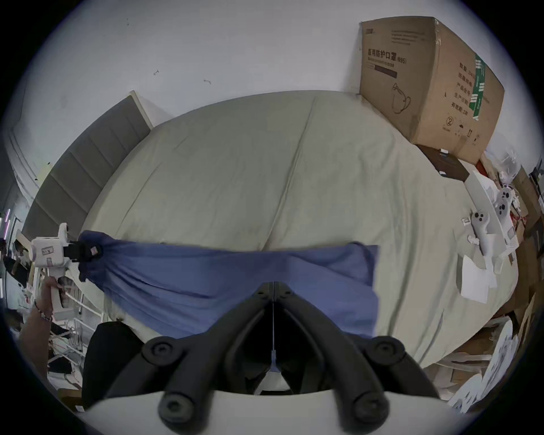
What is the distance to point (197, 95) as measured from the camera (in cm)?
77.7

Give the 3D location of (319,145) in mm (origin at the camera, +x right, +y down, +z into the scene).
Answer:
(128, -195, 392)

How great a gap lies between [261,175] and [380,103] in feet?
2.343

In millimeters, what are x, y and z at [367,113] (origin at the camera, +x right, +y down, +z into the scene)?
(401, -435, 504)

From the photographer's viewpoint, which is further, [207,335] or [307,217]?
[307,217]

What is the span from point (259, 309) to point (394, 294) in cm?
23.3

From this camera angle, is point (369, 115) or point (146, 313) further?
point (369, 115)

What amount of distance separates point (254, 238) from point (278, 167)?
0.180 metres

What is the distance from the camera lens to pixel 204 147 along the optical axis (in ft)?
1.550

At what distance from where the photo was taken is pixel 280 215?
0.288 m

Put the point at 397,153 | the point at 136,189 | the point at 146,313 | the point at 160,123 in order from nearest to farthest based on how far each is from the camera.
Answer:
the point at 146,313 < the point at 397,153 < the point at 136,189 < the point at 160,123

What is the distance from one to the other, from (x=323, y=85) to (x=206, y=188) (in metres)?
0.920

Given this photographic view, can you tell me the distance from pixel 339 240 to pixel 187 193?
355mm

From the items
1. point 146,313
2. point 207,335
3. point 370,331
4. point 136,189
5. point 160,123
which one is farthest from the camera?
point 160,123

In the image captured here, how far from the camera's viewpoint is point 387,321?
16.4 centimetres

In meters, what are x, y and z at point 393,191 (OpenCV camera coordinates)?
(0.264, -0.057, 0.282)

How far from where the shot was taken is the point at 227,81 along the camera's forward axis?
71.6cm

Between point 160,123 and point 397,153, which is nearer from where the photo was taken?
point 397,153

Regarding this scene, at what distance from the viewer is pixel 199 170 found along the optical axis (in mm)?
403

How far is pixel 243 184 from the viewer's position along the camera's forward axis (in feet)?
1.128

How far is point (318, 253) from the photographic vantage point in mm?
235

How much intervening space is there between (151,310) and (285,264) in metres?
0.265

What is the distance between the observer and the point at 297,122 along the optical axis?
1.578 feet
